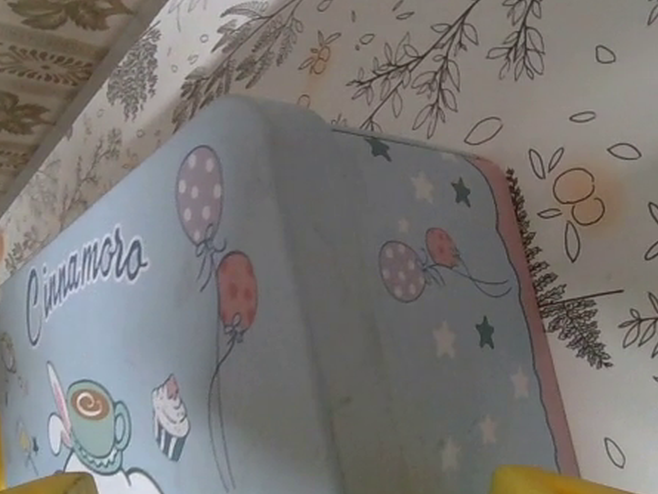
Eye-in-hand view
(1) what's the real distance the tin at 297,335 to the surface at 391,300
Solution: 2.2 cm
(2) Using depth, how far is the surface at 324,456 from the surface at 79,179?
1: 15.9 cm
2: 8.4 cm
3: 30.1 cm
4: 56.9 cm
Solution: 3: 30.1 cm
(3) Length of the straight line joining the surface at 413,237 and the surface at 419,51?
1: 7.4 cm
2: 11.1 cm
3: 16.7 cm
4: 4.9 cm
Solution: 1: 7.4 cm
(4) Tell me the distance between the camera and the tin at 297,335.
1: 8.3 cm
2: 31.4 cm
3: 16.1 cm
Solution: 1: 8.3 cm
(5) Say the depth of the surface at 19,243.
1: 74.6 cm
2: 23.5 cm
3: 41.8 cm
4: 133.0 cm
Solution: 3: 41.8 cm
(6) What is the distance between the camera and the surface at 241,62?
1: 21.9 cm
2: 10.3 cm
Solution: 1: 21.9 cm
